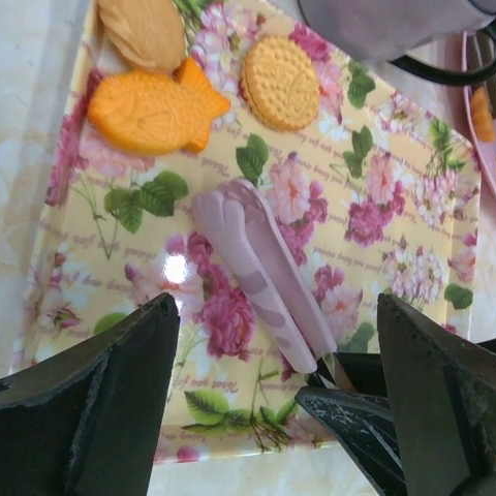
will need to grip the scalloped orange snack at 152,111, how wide is it
[mm] approx. 32 millimeters
i need the depth for the yellow biscuit at 280,78
[mm] approx. 223 millimeters
camera to the scalloped orange snack at 152,111 distance pls
[mm] approx. 172 millimeters
How far from the scalloped orange snack at 152,111 is the yellow biscuit at 280,78? [mm] approx. 78 millimeters
